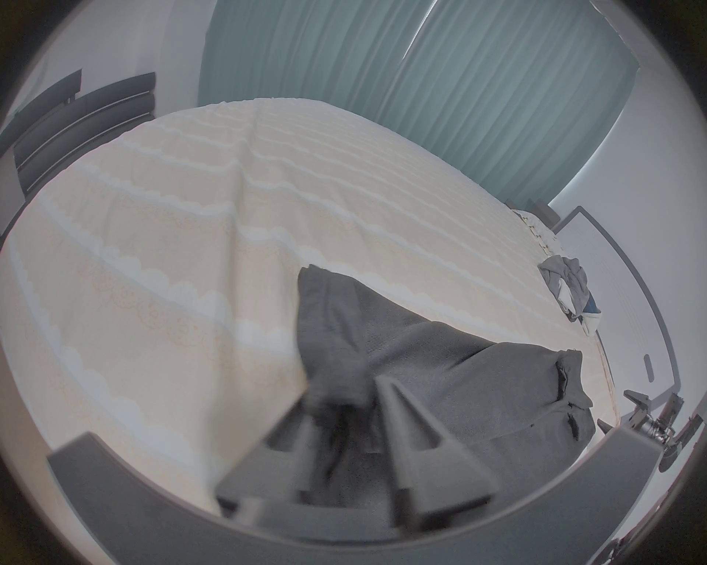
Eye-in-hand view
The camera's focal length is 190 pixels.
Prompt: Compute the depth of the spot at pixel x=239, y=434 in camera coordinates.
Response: 6.9 cm

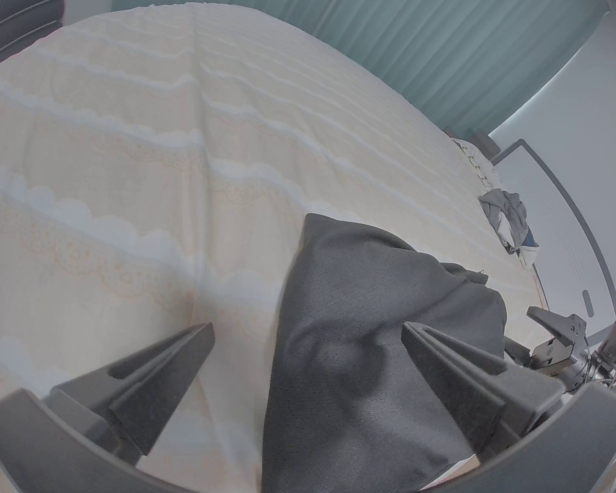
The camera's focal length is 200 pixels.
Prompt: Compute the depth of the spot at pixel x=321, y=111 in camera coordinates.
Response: 24.8 cm

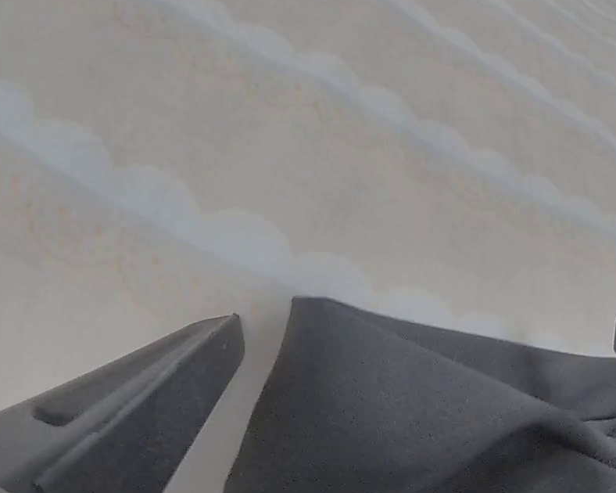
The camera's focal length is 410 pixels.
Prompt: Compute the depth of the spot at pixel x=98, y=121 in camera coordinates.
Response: 11.9 cm

